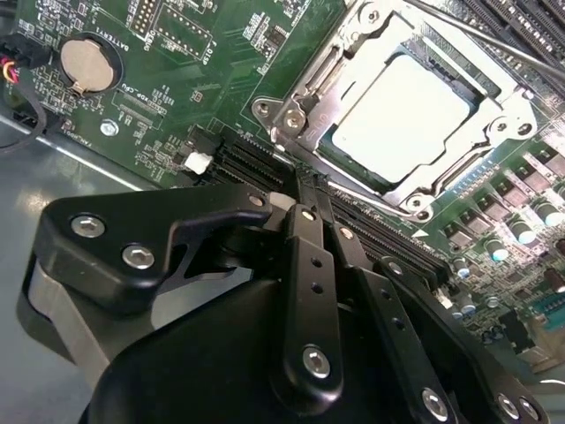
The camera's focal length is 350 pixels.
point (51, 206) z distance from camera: 7.1 cm
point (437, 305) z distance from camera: 10.5 cm
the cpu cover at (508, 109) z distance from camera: 13.9 cm
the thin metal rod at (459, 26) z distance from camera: 12.2 cm
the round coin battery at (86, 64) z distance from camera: 13.3 cm
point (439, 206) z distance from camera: 17.0 cm
